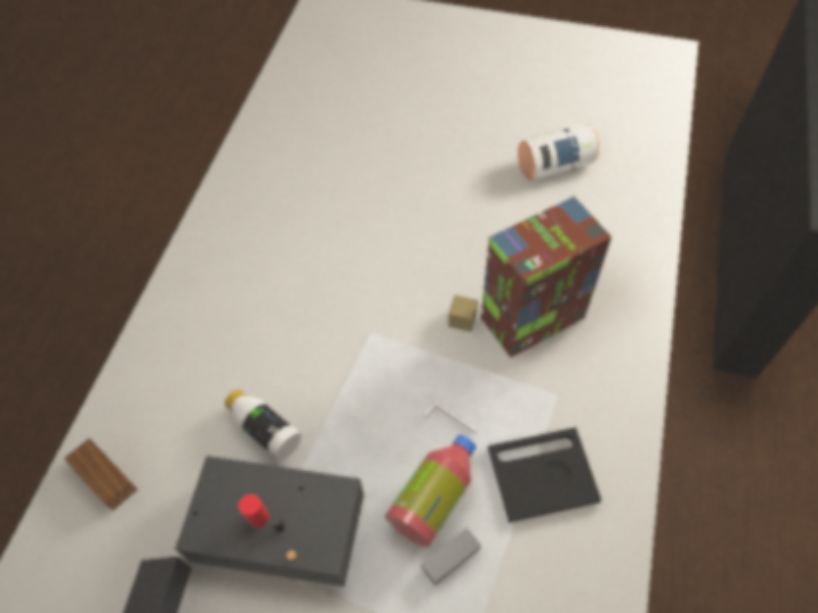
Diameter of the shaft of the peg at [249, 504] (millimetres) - 24 millimeters
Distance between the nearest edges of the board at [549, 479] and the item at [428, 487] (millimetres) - 25 millimeters
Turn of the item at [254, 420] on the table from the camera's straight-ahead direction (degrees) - 46 deg
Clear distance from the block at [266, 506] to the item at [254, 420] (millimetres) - 23 millimeters
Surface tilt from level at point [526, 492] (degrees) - 0 deg
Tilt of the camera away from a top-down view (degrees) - 34 deg
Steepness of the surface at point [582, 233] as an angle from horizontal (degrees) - 0 deg
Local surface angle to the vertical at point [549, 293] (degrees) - 0 deg
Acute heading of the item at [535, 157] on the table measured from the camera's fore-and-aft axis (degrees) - 74 deg
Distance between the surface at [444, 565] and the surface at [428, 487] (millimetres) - 96 millimeters
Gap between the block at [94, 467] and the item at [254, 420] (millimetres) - 148 millimeters
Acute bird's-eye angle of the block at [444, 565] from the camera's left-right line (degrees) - 37 deg
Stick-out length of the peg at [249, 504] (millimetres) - 49 millimeters
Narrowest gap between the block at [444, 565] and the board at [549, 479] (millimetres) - 50 millimeters
